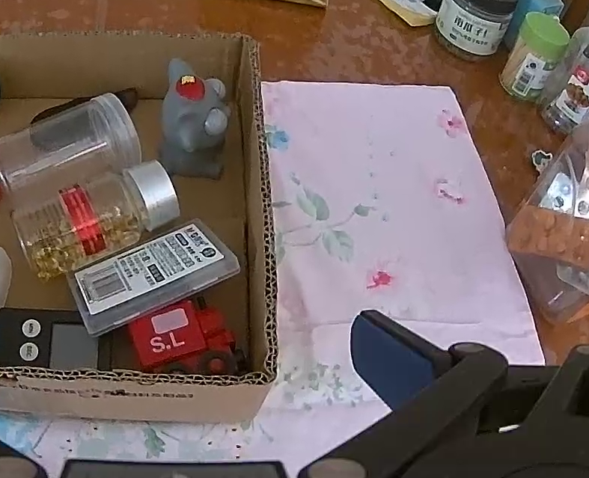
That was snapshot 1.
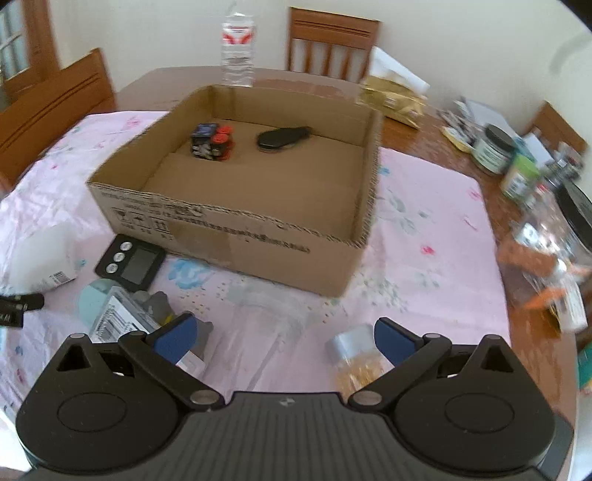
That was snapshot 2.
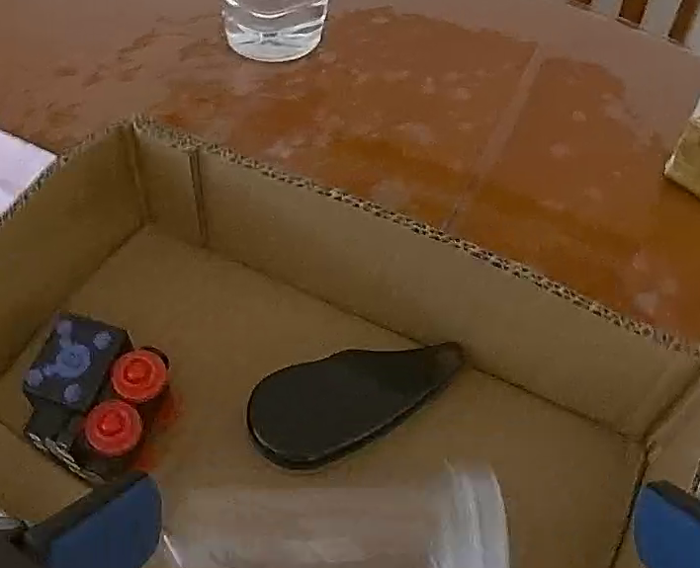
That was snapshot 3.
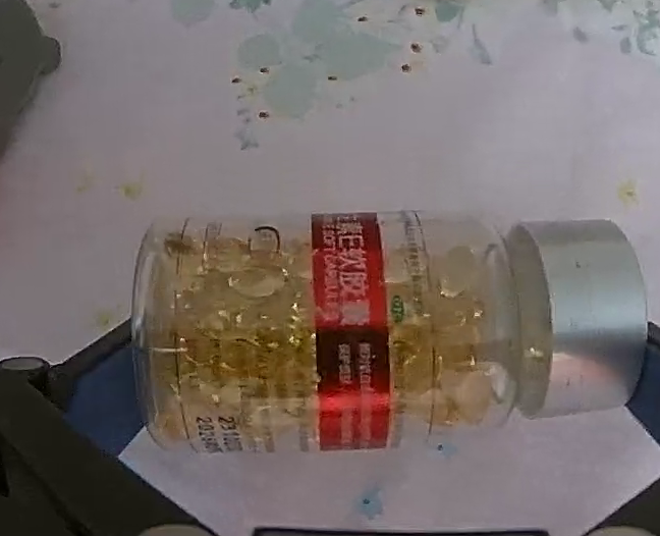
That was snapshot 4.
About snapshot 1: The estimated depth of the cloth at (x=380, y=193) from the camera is 0.408 meters.
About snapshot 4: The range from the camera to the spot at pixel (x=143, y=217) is 0.176 meters.
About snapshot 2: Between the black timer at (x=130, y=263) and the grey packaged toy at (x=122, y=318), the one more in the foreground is the grey packaged toy.
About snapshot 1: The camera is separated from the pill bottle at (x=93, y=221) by 0.283 meters.
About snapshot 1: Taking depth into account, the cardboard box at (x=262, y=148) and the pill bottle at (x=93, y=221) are 0.103 meters apart.
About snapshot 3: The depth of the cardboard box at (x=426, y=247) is 0.256 meters.
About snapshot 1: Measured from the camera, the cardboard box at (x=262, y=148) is 0.314 meters away.
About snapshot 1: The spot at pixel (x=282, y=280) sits 0.356 meters from the camera.
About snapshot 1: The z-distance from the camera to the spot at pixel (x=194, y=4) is 0.501 meters.
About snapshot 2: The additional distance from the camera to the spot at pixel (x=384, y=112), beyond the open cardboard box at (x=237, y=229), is 0.259 meters.
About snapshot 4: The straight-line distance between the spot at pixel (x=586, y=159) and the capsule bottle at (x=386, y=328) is 0.092 meters.
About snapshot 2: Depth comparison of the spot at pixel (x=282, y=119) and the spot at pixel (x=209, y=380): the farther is the spot at pixel (x=282, y=119).
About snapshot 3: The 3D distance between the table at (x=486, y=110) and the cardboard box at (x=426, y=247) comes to 0.185 meters.
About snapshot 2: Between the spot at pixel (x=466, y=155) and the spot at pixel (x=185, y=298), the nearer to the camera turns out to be the spot at pixel (x=185, y=298).
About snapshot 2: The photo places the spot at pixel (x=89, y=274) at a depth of 0.232 meters.
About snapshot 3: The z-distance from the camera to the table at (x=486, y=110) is 0.411 meters.
